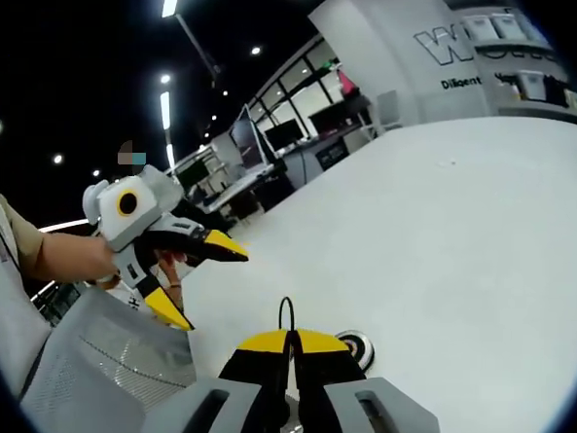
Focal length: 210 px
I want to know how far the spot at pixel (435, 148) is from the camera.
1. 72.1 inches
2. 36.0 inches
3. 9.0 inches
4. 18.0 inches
4.
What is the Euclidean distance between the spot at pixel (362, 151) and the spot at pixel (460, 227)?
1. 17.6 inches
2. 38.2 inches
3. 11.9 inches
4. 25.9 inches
4.
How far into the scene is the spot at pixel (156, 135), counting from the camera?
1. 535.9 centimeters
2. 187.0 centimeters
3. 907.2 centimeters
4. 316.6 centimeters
4.
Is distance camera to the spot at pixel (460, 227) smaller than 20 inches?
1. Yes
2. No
1.
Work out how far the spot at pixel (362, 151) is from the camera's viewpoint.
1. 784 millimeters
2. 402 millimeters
1.
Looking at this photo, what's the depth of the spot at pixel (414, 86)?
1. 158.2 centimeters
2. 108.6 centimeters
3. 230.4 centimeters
1.
